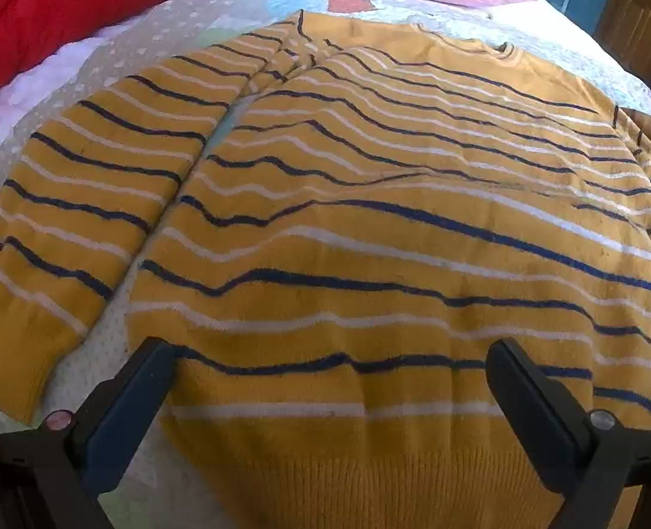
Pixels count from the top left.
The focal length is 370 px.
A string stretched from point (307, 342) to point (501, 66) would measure 15.0 inches.
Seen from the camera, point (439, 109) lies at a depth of 10.5 inches.
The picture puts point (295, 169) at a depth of 7.5 inches.
